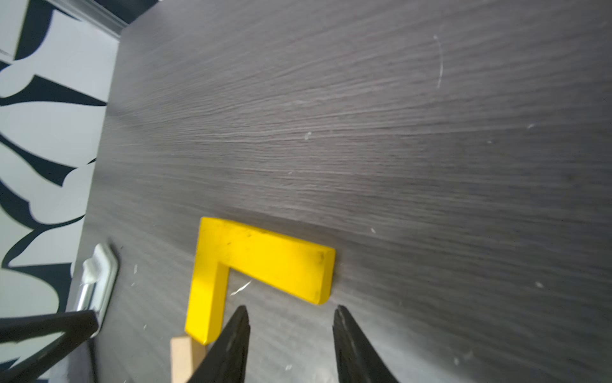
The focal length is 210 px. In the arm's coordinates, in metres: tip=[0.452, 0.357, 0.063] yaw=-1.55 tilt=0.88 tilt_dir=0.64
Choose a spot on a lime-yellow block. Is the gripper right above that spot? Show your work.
Lime-yellow block: pixel (292, 264)
Spot straight below the gripper: (328, 300)
Offset right in the image ≈ -0.022 m
Offset up in the image ≈ 0.017 m
Image right, in the arm's axes = (cos(yaw), sin(yaw)) = (cos(-1.55), sin(-1.55)) = (0.021, -1.000)
Image up, in the arm's axes = (-sin(yaw), cos(yaw)) = (1.000, 0.021)
Move = offset right × image right + offset up × image up = -0.022 × (0.021, -1.000) + 0.017 × (1.000, 0.021) = (0.017, 0.022) m
Target = tip + move = (0.452, 0.357) + (0.017, 0.022) = (0.469, 0.379) m
Distance to move = √(0.017² + 0.022²) = 0.028 m
Lined up (within 0.02 m)? 0.028 ≥ 0.02, so no
